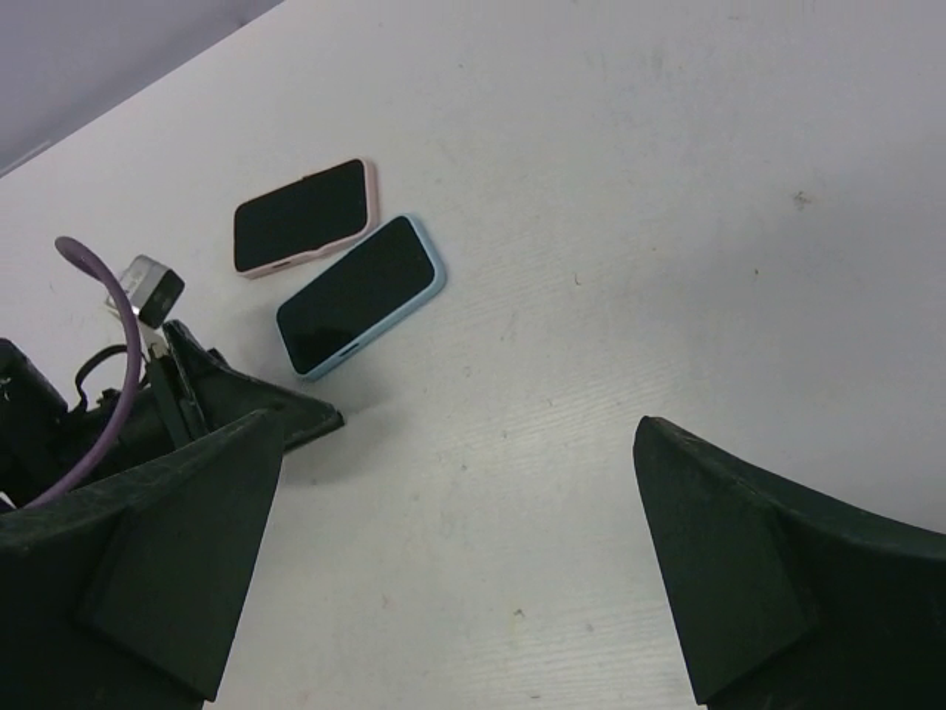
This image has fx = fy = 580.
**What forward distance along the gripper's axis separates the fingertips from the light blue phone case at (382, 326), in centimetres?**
22.5 cm

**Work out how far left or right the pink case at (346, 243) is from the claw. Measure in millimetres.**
left: 99 mm

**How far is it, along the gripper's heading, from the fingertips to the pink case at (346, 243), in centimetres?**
29.6 cm

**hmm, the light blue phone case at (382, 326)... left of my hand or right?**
left

